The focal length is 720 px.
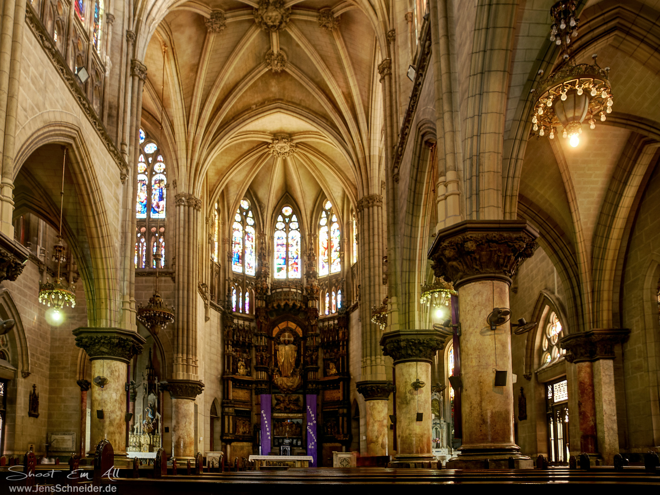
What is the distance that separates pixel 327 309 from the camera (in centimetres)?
3762

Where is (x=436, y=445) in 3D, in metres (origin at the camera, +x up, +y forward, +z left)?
(-6.96, 25.42, -3.75)

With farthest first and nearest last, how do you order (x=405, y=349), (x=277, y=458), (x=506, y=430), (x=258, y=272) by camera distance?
1. (x=258, y=272)
2. (x=277, y=458)
3. (x=405, y=349)
4. (x=506, y=430)

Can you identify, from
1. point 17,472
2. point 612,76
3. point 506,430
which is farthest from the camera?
point 612,76

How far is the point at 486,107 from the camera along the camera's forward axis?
1159 centimetres

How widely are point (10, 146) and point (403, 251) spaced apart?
9966 mm

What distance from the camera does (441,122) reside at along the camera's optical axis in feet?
41.3

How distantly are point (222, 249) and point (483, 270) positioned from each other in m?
27.0

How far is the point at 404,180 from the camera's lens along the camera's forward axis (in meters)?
18.8

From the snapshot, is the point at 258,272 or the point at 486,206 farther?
the point at 258,272

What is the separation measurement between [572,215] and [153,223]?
735 inches

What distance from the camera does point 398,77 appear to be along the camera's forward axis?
20.8 m

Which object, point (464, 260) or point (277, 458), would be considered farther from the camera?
point (277, 458)

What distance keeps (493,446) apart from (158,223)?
23.1 m

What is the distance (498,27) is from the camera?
1143cm

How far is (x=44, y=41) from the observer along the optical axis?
1383cm

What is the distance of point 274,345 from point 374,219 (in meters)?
10.1

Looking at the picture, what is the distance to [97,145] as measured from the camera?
17.5 m

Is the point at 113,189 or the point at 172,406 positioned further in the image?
the point at 172,406

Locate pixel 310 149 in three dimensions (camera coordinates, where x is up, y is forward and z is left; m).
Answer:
(4.87, 35.97, 0.95)

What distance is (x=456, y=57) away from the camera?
513 inches

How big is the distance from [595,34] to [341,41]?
16102mm

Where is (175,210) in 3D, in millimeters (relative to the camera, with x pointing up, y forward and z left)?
(1566, 30312, 6487)
